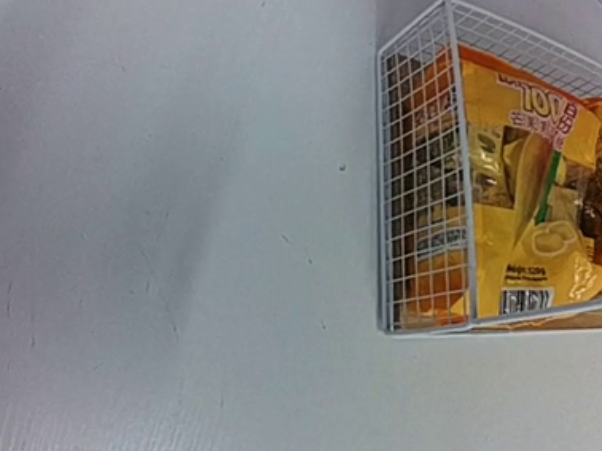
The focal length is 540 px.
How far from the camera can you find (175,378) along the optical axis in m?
0.27

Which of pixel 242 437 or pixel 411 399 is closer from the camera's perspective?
pixel 242 437

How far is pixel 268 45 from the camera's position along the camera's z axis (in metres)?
0.34

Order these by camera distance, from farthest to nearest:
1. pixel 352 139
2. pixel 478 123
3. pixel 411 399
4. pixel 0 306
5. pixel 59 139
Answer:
pixel 352 139 > pixel 411 399 > pixel 478 123 > pixel 59 139 > pixel 0 306

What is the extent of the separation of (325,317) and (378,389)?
0.06 meters

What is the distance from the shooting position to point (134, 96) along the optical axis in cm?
29.3

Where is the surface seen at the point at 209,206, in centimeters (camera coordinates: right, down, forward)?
(-5.1, -1.0, 29.8)

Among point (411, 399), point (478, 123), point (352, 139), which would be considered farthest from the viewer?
point (352, 139)

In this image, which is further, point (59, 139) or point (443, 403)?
point (443, 403)

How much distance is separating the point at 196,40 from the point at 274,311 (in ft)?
0.55

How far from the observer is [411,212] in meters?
0.32

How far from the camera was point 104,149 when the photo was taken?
280mm

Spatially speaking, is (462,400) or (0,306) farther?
(462,400)

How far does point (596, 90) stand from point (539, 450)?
1.174 ft

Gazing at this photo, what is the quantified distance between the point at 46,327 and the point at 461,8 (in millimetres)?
391

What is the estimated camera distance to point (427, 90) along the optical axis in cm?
32.1

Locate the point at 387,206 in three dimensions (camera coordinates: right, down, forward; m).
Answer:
(0.055, -0.012, 0.342)

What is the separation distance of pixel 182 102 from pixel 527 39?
1.085ft

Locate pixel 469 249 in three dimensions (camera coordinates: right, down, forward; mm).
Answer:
(85, 12, 265)

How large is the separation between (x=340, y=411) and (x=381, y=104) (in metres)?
0.20

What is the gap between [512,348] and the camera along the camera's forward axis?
0.37 metres

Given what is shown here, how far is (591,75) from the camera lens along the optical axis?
489 mm

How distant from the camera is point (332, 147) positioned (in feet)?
1.11
